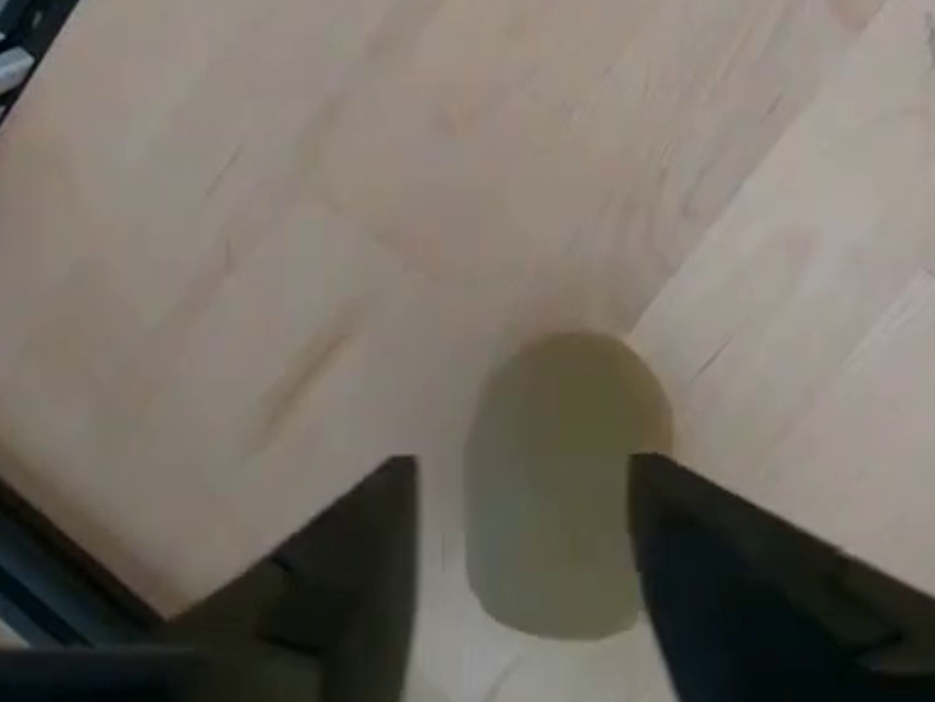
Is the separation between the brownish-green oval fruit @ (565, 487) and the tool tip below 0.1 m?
yes
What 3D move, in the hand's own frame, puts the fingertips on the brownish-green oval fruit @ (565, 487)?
right: 0.017 m, then down: 0.037 m, then forward: 0.063 m
